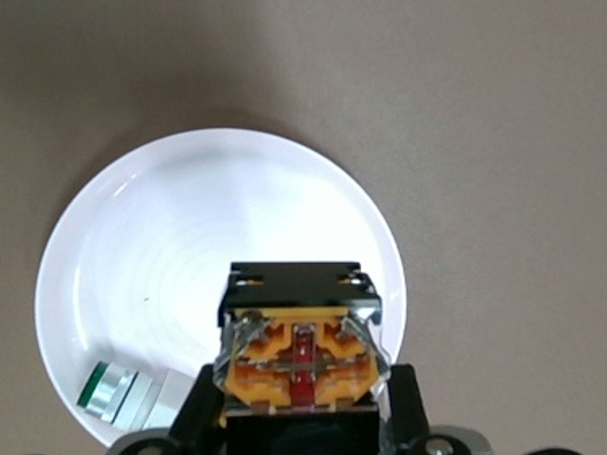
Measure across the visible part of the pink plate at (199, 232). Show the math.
Physical span: about 18.0 cm
Opposite edges: (35, 321), (383, 218)
Span in pixels = sqrt((383 - 35)^2 + (321 - 218)^2) = 363 px
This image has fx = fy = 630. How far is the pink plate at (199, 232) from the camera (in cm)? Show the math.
Distance = focal length * physical span / span in pixels = 630 * 18.0 / 363 = 31.2 cm
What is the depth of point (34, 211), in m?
0.314
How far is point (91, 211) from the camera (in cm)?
30.8
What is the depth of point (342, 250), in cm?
33.0
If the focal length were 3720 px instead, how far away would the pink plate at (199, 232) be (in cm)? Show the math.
Distance = focal length * physical span / span in pixels = 3720 * 18.0 / 363 = 184.5 cm
